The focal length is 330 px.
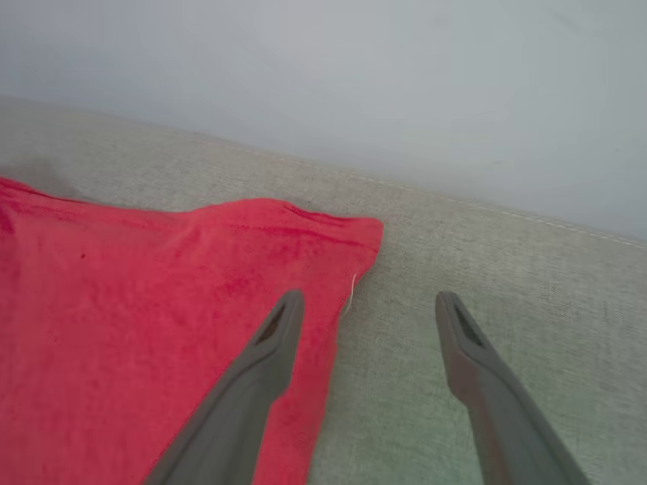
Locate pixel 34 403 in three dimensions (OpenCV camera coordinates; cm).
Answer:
(-12.8, 7.1, 15.7)

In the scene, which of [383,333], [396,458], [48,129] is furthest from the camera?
[48,129]

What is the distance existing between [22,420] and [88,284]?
65 mm

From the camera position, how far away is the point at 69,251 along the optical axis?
195mm

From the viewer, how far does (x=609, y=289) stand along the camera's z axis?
169 mm

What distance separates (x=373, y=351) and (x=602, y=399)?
0.112 metres

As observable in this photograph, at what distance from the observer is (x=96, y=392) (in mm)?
159

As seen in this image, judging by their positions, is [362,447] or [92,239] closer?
[362,447]

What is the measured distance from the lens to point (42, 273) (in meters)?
0.192

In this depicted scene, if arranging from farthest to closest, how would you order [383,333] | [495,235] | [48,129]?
[48,129] → [495,235] → [383,333]

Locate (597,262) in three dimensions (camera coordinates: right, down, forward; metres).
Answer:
(0.164, 0.012, 0.180)

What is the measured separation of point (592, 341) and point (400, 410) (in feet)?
0.348

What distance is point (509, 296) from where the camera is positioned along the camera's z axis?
6.67 inches

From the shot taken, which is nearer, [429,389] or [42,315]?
[429,389]

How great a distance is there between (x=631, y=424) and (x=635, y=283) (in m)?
0.081

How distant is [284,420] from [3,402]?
0.127 metres

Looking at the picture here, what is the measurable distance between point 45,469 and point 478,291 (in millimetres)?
210

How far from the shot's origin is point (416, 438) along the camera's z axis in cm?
14.0

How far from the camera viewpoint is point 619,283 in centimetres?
17.1

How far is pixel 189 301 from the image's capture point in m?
0.178

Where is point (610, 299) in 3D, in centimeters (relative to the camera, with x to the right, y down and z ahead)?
(16.0, 3.2, 16.6)

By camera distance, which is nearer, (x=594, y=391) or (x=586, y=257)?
(x=594, y=391)

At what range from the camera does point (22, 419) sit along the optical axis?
6.03 inches
